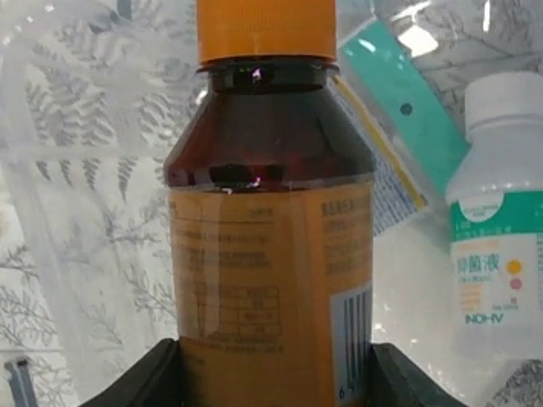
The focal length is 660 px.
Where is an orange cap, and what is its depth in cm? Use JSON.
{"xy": [266, 17], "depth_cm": 11.9}
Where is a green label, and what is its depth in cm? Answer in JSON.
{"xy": [514, 257], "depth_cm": 21.8}
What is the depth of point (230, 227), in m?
0.120
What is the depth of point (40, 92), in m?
0.319
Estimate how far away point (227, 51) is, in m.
0.122
